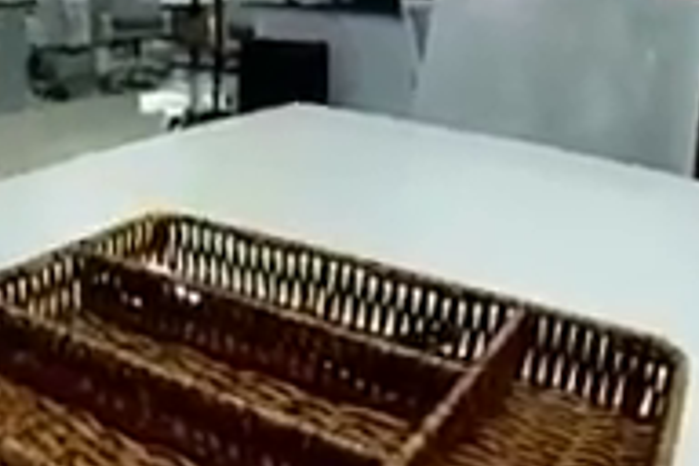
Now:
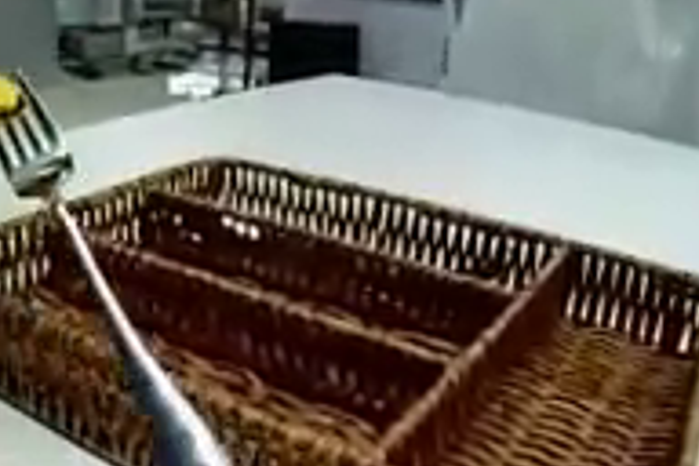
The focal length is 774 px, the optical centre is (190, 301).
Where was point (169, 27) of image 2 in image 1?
[139, 46]
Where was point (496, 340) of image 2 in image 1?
[439, 427]
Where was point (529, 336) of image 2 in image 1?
[479, 412]
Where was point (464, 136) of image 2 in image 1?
[426, 169]
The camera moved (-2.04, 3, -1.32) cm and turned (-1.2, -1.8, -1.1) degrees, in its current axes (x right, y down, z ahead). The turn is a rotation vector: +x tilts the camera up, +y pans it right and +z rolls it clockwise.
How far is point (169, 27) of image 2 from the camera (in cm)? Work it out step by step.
Match in image 1: (139, 46)
Lens distortion: too large to triangulate
Estimated depth: about 494.4 cm
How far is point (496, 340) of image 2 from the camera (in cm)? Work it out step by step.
Match in image 1: (439, 427)
Lens distortion: too large to triangulate
Estimated depth: about 30.6 cm
